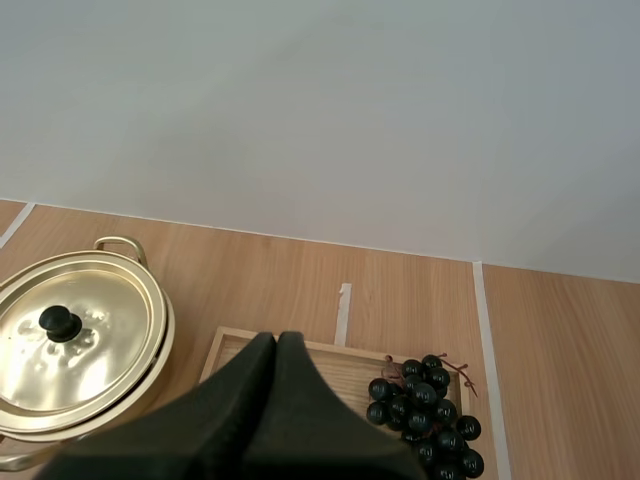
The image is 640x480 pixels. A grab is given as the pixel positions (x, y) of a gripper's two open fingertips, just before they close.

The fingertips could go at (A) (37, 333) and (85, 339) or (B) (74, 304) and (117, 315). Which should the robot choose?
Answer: A

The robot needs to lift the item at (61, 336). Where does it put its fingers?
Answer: [[39, 351], [89, 310]]

